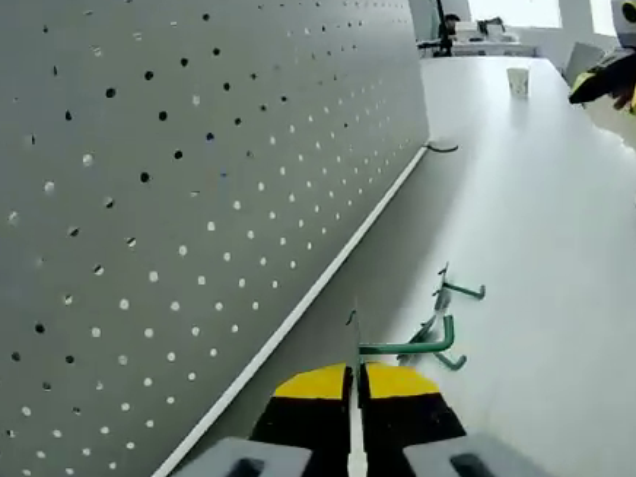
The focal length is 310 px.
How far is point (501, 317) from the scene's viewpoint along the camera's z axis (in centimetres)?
21.7

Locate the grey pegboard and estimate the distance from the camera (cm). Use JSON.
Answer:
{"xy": [142, 185], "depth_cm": 15.1}

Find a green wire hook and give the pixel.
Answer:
[407, 347]

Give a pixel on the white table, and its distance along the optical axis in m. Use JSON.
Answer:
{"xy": [550, 229], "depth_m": 0.269}

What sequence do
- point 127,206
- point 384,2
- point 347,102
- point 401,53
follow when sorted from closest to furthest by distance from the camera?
point 127,206 → point 347,102 → point 384,2 → point 401,53

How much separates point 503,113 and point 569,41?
5350 millimetres

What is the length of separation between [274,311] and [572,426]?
0.828 feet

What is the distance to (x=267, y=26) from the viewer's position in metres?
0.19

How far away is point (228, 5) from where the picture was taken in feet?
0.53

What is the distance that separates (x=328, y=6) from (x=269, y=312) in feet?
0.96

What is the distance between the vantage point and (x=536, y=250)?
0.26 meters

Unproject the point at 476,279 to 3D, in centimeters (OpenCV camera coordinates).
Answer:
(14.5, 4.0, 25.7)

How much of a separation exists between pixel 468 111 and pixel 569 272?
21.57 inches

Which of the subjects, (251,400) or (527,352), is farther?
(251,400)

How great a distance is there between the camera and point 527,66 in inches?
41.32

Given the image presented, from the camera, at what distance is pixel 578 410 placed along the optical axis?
0.13 m

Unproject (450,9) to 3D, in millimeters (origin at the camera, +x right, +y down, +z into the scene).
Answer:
(2208, -3996, 3913)

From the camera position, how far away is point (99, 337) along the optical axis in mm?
138

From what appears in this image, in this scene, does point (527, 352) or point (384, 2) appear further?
point (384, 2)

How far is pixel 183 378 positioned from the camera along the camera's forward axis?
18.9 cm
